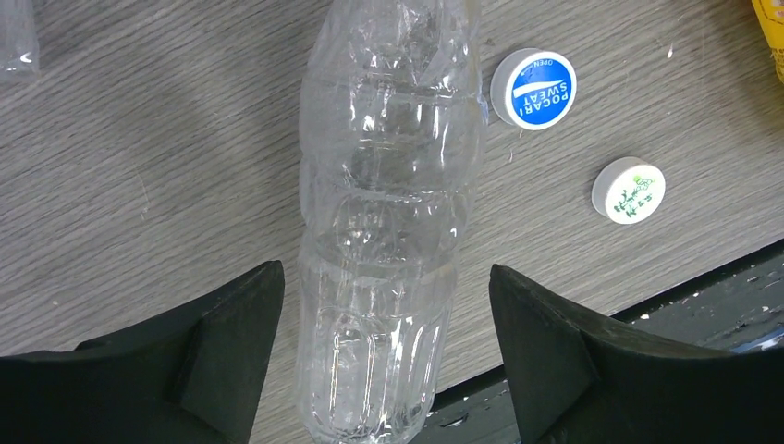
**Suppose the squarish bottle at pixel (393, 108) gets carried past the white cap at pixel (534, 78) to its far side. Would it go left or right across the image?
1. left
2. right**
2

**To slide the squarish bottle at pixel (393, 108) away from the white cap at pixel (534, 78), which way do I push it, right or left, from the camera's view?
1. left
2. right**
1

